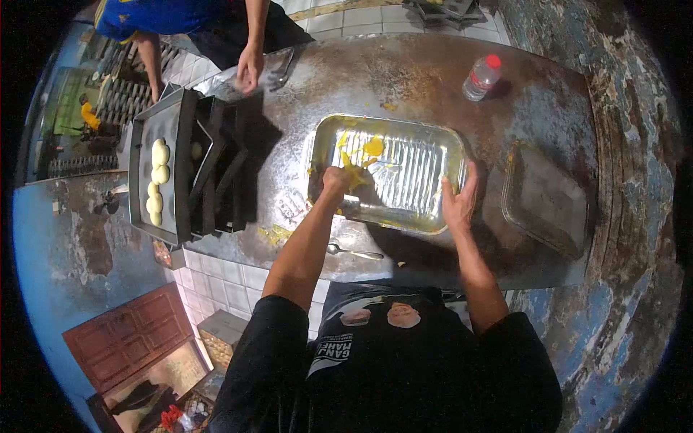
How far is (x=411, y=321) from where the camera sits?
32.5cm

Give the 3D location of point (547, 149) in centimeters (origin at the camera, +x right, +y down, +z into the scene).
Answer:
(59.7, -19.7, 46.5)

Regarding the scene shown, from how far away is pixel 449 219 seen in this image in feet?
1.52

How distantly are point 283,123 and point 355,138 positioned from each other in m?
0.25

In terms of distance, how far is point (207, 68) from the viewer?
158.0cm

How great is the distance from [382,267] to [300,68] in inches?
27.35

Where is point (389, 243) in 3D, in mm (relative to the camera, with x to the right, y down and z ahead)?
(105, 87, 637)

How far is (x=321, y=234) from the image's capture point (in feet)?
1.36

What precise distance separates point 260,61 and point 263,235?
0.57 m

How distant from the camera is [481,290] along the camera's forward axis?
0.38m

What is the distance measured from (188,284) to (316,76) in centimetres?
260.2

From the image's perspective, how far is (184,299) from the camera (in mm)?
2071

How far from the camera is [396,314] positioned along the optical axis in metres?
0.35

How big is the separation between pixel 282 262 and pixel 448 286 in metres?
0.51

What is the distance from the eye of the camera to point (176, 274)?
6.551 feet

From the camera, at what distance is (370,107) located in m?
0.59

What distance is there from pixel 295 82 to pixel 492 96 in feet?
2.04

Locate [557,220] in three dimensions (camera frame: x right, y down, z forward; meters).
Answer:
(0.630, 0.023, 0.465)
